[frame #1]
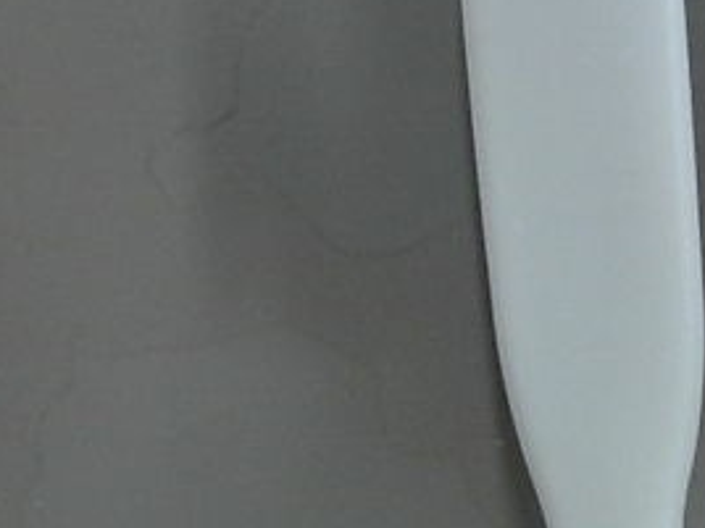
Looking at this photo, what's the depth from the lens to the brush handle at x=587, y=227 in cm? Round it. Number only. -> 22
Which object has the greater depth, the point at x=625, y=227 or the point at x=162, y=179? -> point at x=162, y=179
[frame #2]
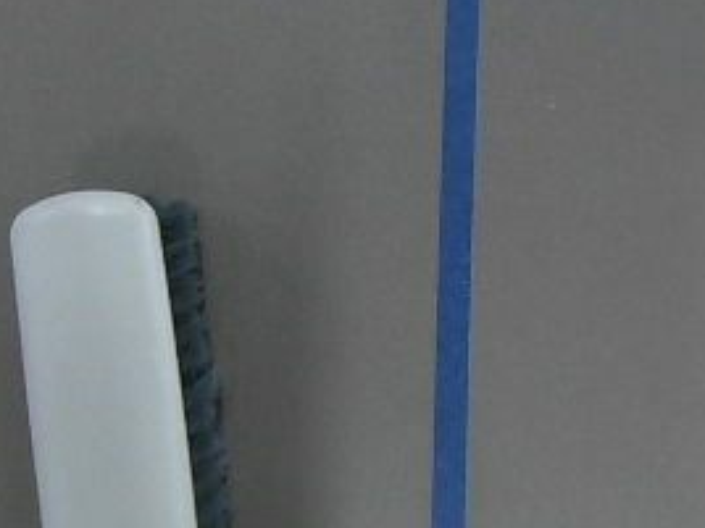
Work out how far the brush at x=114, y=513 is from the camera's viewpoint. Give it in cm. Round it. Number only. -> 33
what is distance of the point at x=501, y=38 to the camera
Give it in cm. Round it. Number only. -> 37
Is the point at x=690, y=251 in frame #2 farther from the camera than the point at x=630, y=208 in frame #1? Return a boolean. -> true
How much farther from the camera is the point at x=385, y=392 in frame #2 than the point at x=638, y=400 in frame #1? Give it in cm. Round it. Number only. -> 14
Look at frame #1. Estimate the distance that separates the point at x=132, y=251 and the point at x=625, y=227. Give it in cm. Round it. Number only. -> 12
